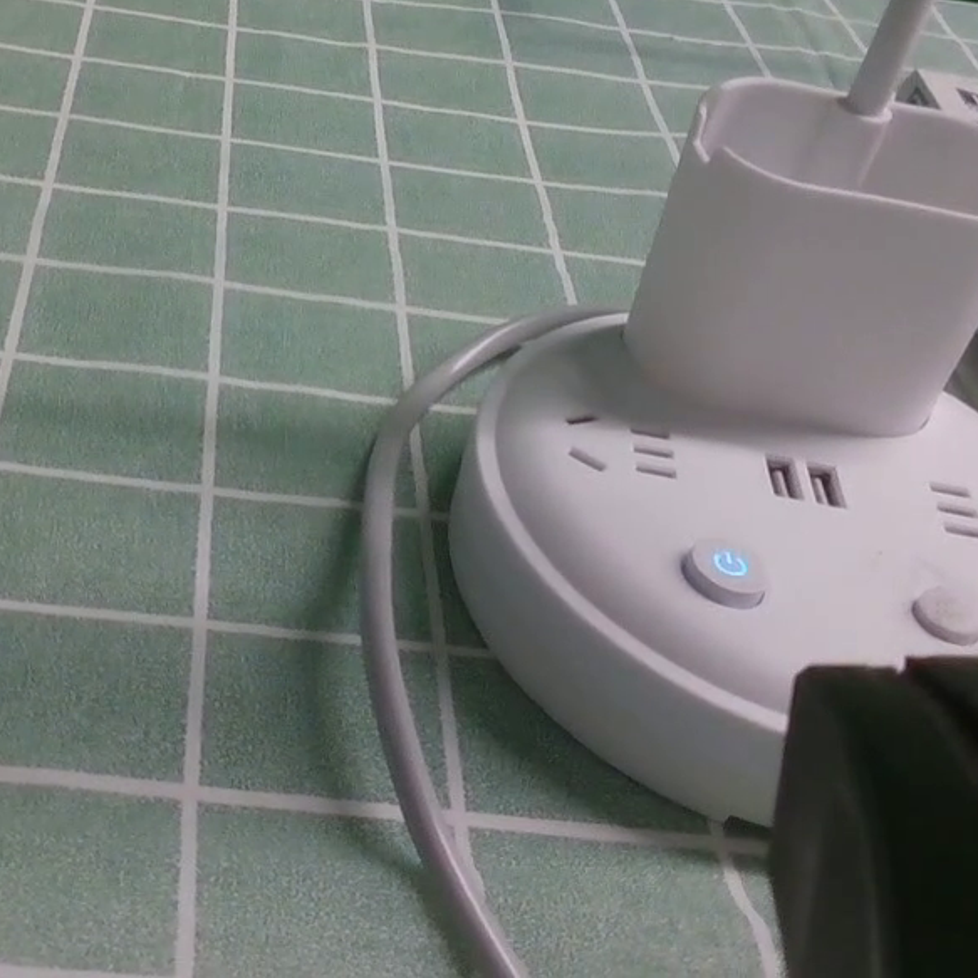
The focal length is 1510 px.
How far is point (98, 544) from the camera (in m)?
0.310
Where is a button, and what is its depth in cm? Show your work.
Location: (717, 564)
Opposite edges: (684, 553), (764, 593)
Size in pixels = √((764 - 684)² + (593 - 553)²) = 89 px
Actual size ≈ 1.6 cm
Distance = focal length × actual size / size in pixels = 1510 × 1.6 / 89 = 27.1 cm
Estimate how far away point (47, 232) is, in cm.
40.0
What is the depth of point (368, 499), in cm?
32.0
